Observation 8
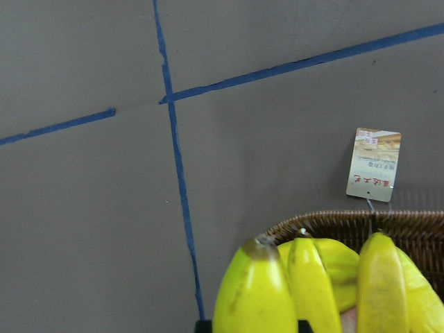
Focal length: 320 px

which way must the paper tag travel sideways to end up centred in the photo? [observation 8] left
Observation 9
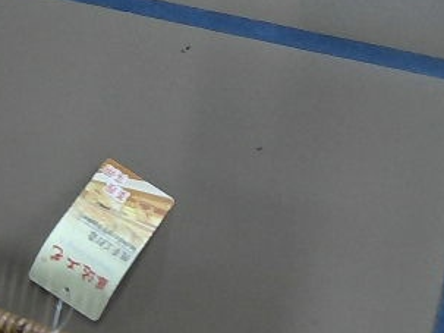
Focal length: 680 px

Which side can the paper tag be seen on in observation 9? left
